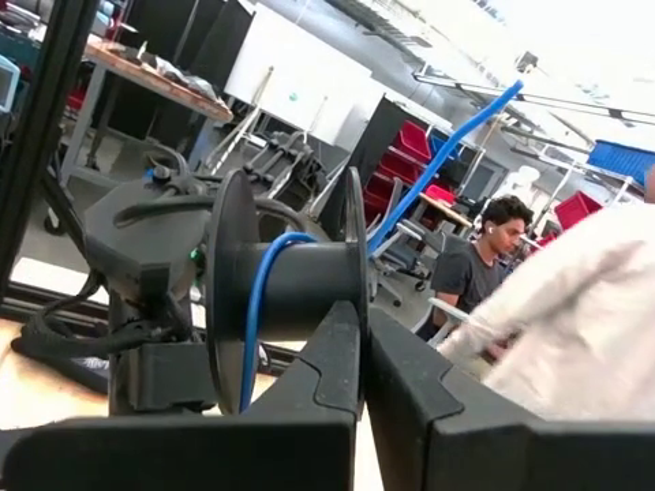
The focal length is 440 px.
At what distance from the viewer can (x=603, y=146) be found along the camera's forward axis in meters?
3.05

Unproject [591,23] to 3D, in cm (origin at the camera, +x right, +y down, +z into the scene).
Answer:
(246.0, -206.7, 414.1)

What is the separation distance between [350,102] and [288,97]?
2.446 feet

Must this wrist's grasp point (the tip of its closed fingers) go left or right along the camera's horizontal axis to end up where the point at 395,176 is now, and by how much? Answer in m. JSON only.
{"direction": "right", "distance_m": 0.714}

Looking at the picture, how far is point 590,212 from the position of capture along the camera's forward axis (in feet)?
9.84

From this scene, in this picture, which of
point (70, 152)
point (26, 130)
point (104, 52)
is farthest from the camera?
point (70, 152)

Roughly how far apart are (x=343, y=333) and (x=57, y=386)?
0.62m

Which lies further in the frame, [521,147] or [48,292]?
[521,147]

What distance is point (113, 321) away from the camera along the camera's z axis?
29.6cm

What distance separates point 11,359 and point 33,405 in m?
0.09

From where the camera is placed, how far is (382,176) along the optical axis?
480.3 cm

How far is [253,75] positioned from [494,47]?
8.680ft

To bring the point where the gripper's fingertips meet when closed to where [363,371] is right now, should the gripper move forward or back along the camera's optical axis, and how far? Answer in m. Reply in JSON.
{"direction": "back", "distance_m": 0.021}

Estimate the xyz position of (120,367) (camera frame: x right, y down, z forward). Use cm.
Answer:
(-13.1, 7.7, 27.5)

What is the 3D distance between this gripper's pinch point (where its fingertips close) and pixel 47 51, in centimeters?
58.0

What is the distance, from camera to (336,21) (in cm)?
503.0

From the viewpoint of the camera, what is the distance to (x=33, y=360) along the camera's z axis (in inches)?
22.87

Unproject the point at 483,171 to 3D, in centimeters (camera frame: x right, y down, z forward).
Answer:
(181.7, -86.6, 518.0)

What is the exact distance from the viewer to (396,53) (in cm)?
536.0

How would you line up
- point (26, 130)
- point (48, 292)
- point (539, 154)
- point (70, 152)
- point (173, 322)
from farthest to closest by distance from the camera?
point (539, 154)
point (70, 152)
point (48, 292)
point (26, 130)
point (173, 322)

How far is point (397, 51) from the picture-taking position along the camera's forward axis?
210.76 inches

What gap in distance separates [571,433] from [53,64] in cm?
63.5

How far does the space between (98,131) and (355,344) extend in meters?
3.15

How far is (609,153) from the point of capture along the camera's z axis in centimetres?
299.2

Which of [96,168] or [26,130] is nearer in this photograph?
[26,130]

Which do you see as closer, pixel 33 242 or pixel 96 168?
pixel 33 242

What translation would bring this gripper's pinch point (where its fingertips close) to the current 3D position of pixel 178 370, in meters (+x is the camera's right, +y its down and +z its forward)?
(-0.100, 0.057, 0.158)
